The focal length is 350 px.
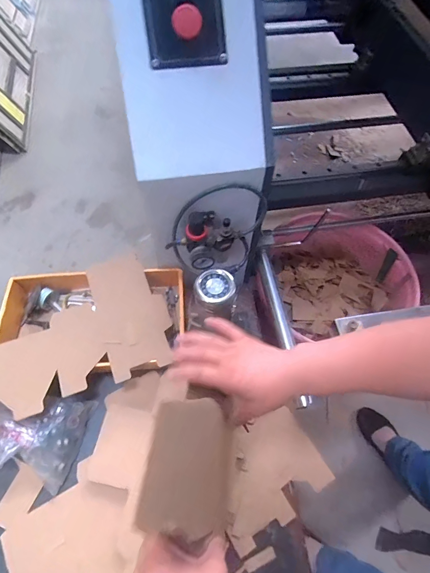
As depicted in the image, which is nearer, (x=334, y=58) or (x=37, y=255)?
(x=334, y=58)

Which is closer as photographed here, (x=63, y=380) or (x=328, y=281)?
(x=63, y=380)

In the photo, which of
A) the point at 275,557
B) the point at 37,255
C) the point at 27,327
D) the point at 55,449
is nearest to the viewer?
the point at 275,557

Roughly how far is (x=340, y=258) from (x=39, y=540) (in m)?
0.963

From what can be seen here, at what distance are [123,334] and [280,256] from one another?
1.838 feet

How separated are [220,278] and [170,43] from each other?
359mm

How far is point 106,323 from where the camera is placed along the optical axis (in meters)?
0.697

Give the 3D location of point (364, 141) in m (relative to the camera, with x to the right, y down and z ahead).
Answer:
(0.744, -0.721, 1.714)

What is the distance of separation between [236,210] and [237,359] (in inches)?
12.22

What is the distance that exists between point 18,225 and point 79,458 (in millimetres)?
1323

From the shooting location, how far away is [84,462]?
0.625 metres

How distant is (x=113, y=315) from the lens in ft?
2.313

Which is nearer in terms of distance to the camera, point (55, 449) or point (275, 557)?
point (275, 557)

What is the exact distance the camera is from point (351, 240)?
3.321ft

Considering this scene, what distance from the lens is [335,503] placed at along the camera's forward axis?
0.983 m

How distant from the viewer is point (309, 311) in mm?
943

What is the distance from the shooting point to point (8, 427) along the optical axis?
0.605 meters

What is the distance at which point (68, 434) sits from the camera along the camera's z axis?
638 mm

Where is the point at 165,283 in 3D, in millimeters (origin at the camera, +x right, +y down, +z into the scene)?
(-114, -6, 794)

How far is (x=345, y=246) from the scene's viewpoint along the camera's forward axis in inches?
40.39

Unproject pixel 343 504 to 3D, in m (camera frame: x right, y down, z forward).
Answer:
(0.365, 0.618, 0.981)

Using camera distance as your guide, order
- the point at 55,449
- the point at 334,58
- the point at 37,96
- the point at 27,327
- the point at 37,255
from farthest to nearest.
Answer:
1. the point at 37,96
2. the point at 37,255
3. the point at 334,58
4. the point at 27,327
5. the point at 55,449

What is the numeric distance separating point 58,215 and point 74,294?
1071 millimetres
